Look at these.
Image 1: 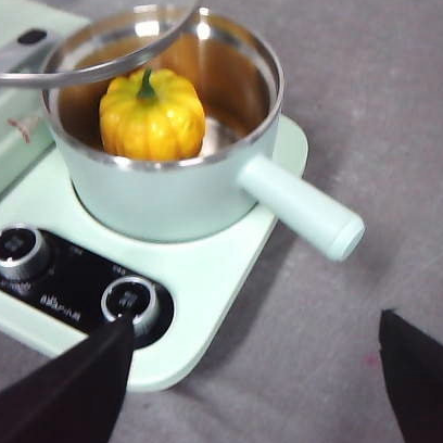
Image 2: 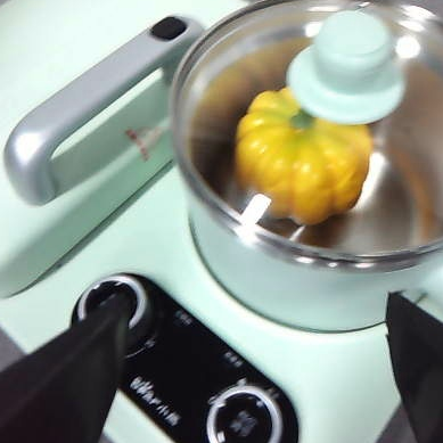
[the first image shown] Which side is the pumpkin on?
left
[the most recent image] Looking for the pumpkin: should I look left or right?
right
